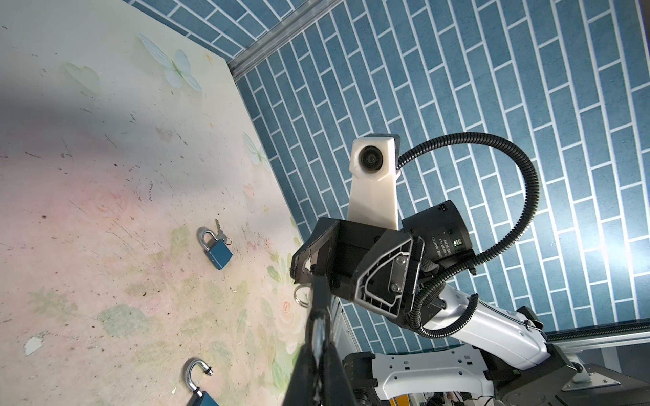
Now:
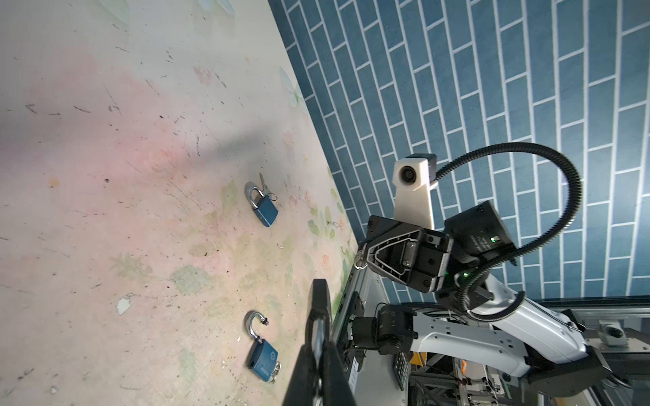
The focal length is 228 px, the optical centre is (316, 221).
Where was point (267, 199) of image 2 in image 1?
[221, 243]
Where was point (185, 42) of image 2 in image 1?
[151, 108]
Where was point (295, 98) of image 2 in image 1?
[258, 157]
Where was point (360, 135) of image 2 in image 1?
[320, 188]
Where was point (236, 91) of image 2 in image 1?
[197, 149]
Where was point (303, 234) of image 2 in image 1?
[261, 279]
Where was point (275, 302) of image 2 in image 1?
[223, 350]
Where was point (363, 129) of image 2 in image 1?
[322, 183]
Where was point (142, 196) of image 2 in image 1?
[80, 233]
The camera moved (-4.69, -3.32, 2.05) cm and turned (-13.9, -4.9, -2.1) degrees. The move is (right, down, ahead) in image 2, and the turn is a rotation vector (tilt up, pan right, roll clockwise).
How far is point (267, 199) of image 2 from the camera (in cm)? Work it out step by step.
In image 1: (221, 243)
Lens distortion: small
With the camera's turn undone = (221, 243) rotated by (13.9, 4.9, 2.1) degrees = (243, 184)
Shift in x = 243 - 267 = -24 px
Pixels from centre = 243 - 316 = -73 px
Depth = (focal length × move right - pixels from centre × move ahead) / shift = (228 × (-4.69) - (-73) × 2.05) / (-24) = (-1069.32 - (-149.65)) / (-24) = -919.67 / (-24) = 38.3 cm
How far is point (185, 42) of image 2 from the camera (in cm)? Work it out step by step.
In image 1: (151, 108)
Lens distortion: small, but non-square pixels can throw off triangulation
Depth by eye ≈ 31.0 cm
